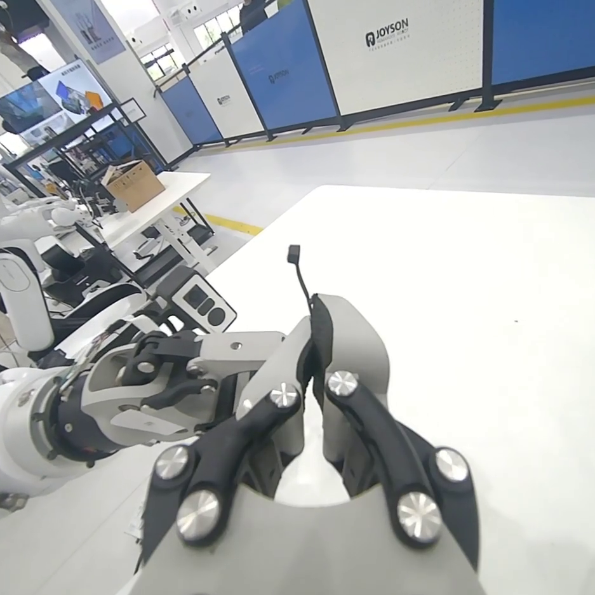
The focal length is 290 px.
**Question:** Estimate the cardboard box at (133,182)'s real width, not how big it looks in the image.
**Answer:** 0.227 meters or so.

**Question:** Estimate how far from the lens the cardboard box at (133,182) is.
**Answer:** 1.416 meters or so.

